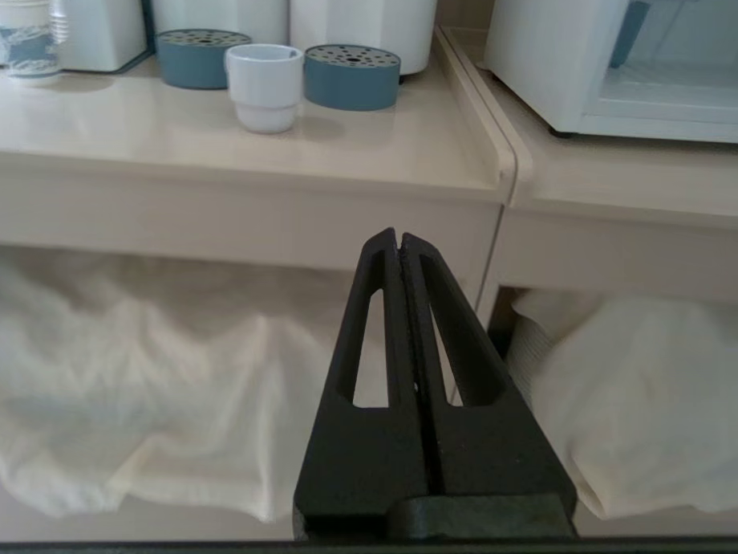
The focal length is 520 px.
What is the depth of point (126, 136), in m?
0.506
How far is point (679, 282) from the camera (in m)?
0.520
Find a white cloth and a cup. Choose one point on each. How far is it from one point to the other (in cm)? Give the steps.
White cloth: pixel (140, 364), depth ~ 73.6 cm
Cup: pixel (261, 65), depth ~ 49.2 cm
Gap in the image plane ~ 39.1 cm
Depth gap = 73.6 - 49.2 = 24.4 cm
Distance = sqrt(gap in the image plane**2 + depth gap**2) = sqrt(39.1**2 + 24.4**2) = 46.1 cm
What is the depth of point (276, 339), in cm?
71.8
